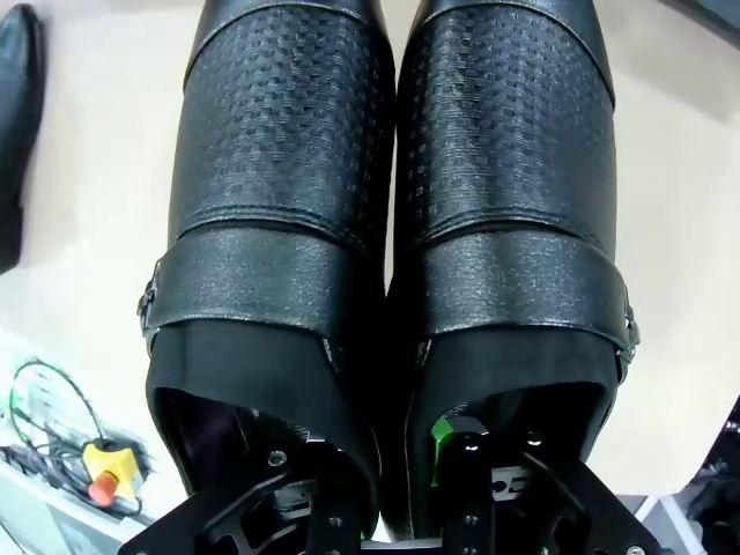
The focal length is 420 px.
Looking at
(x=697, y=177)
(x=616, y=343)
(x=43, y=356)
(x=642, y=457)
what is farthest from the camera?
(x=43, y=356)

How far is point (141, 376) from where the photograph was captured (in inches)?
13.08

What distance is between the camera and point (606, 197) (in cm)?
10.4

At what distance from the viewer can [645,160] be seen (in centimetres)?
24.6

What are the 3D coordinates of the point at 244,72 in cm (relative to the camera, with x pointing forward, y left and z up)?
(10.0, 3.5, 5.8)

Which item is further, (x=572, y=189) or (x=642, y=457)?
(x=642, y=457)

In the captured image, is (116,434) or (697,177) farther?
(116,434)

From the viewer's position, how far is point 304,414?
0.294ft

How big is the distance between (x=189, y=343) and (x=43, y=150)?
0.355 metres

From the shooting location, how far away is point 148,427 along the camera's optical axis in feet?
1.720

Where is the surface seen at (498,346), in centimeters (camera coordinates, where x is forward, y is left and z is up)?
(8.8, -2.8, -1.3)

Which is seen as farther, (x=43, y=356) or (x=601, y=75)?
(x=43, y=356)

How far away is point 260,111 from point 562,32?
3.60 inches

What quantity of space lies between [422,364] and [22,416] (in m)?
0.752

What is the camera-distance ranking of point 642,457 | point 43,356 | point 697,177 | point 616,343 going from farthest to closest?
1. point 43,356
2. point 642,457
3. point 697,177
4. point 616,343

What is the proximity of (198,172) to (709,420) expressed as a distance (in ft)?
1.452

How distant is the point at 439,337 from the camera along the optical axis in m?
0.095

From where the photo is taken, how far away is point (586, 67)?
10.3 cm

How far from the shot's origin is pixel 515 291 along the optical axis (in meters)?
0.090

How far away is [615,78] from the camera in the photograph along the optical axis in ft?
0.765

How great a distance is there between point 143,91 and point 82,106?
0.231 feet

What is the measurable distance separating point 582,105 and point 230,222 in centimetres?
10.2

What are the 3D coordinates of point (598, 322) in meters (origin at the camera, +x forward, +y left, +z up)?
(0.089, -0.054, -0.009)
